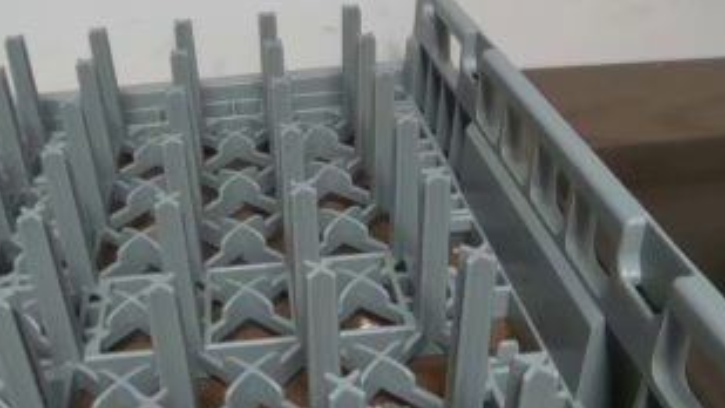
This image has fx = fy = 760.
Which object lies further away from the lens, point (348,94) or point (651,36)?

Point (651,36) lies farther out.

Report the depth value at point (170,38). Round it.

About 58 centimeters.

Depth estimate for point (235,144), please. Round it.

It's about 48 centimeters away.

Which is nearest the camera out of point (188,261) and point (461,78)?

Point (188,261), by the look of it.

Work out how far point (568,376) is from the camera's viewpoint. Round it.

Its depth is about 31 centimeters.

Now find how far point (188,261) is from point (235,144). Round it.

Just about 17 centimeters.

